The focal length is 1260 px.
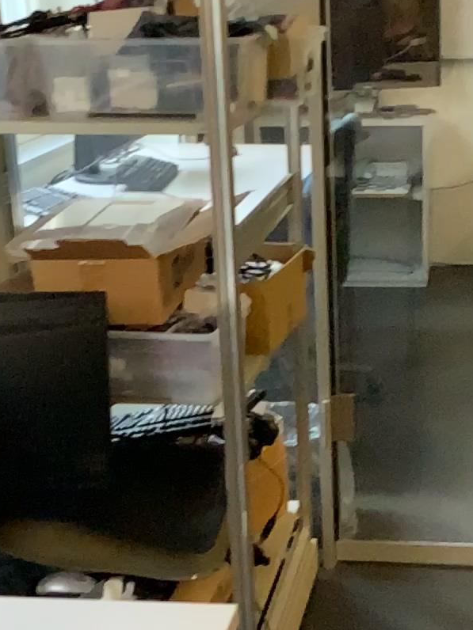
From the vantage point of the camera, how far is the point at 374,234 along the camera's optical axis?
2979 millimetres

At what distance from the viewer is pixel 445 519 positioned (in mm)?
3312

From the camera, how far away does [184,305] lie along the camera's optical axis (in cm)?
244

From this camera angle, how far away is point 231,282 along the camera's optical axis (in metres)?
2.48

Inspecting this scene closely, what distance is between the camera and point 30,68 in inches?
92.2

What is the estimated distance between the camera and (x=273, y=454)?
9.75ft

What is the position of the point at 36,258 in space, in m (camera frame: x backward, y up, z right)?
(-2.35, 0.10, -0.36)

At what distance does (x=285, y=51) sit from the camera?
2.51 metres

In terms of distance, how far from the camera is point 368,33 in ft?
9.40

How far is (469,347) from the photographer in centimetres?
486
